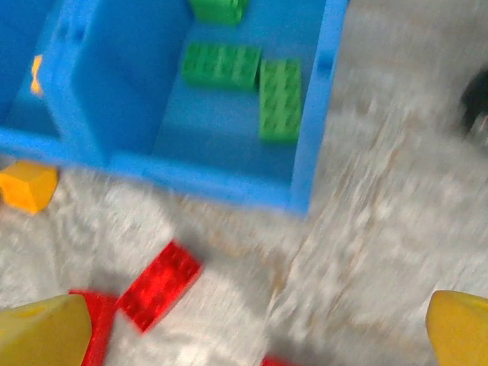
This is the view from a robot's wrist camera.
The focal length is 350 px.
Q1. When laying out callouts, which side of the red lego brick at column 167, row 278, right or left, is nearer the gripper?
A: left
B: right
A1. B

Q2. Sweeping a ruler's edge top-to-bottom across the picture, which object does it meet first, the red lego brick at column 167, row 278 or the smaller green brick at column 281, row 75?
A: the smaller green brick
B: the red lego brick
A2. A

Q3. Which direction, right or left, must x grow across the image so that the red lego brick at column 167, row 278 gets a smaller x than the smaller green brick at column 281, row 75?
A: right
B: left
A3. A

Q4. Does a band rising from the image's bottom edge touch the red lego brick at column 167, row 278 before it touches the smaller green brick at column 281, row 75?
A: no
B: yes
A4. B

